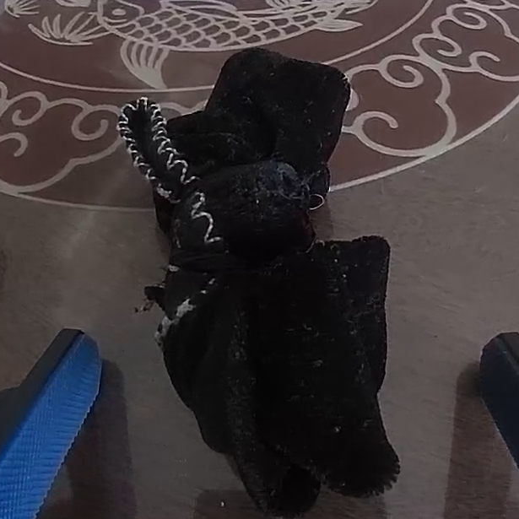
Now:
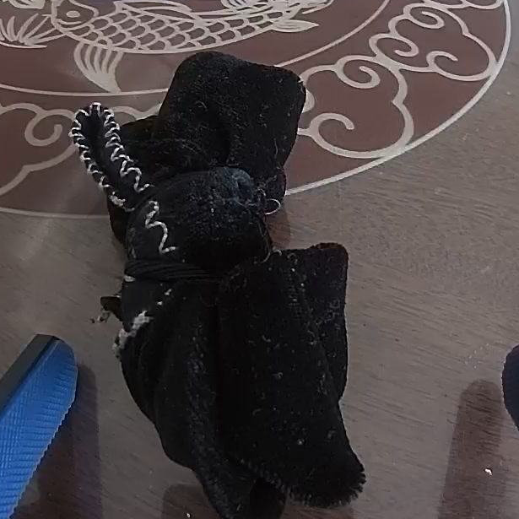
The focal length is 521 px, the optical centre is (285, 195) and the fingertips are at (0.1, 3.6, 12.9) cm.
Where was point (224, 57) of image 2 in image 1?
[270, 54]
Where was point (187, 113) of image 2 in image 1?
[233, 108]
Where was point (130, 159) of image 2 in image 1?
[177, 152]
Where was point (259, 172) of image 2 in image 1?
[303, 166]
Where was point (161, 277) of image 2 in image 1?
[204, 267]
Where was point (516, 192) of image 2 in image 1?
out of view
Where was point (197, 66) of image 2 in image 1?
[243, 62]
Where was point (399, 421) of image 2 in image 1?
[433, 416]
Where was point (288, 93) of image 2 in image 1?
[332, 90]
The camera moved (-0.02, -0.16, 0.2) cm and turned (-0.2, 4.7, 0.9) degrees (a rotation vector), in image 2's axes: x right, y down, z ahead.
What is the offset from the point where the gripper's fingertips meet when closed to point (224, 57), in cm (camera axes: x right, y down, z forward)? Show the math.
In image 1: (270, 54)
Lens distortion: small
With the camera's turn undone = (270, 54) rotated by (0.2, -4.7, -0.9) degrees = (225, 52)
Disparity in y = 52 − 57 = -5 px, too small to triangulate
Estimated depth ≈ 12.3 cm
Right of the camera = (x − centre x) × depth / focal length = (224 − 285) × 12.3 / 521 = -1.4 cm
Down from the camera = (y − centre y) × depth / focal length = (57 − 195) × 12.3 / 521 = -3.3 cm
From the fingertips = (right, down, depth) − fingertips = (-1.4, -3.3, 12.3) − (0.1, 3.6, 12.9) = (-1.5, -6.9, -0.6) cm
Is that point where the fingertips would close? no
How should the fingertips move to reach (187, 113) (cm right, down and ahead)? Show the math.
In image 1: (233, 108)
Lens distortion: small
With the camera's turn undone = (233, 108) rotated by (0.2, -4.7, -0.9) degrees = (188, 106)
Disparity in y = 106 − 113 = -7 px, too small to triangulate
Estimated depth ≈ 11.7 cm
Right of the camera = (x − centre x) × depth / focal length = (187 − 285) × 11.7 / 521 = -2.2 cm
Down from the camera = (y − centre y) × depth / focal length = (113 − 195) × 11.7 / 521 = -1.8 cm
From the fingertips = (right, down, depth) − fingertips = (-2.2, -1.8, 11.7) − (0.1, 3.6, 12.9) = (-2.3, -5.4, -1.2) cm
Is that point where the fingertips would close? no
